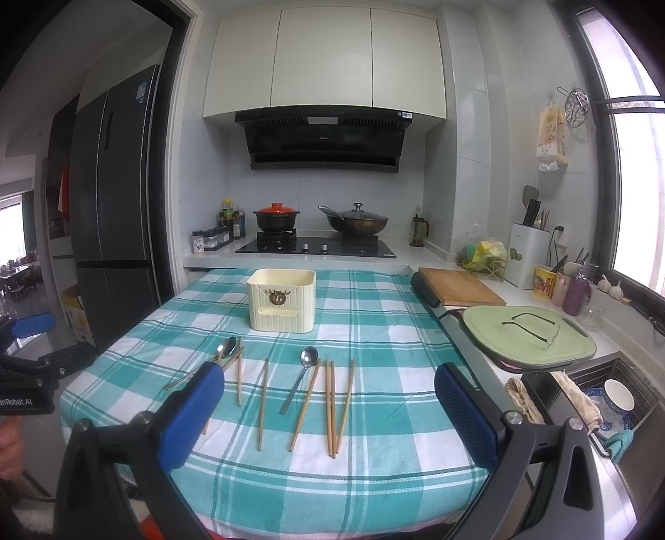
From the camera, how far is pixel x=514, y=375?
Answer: 34.3 cm.
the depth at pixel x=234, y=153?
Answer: 140.0 cm.
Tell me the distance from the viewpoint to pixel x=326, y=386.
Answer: 43.3 cm.
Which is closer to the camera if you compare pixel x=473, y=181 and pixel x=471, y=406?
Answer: Pixel x=471, y=406.
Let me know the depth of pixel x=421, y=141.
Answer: 132.9 cm.
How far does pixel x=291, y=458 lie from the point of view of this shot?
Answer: 28.6 cm.
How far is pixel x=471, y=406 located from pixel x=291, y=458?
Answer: 29.8 cm.
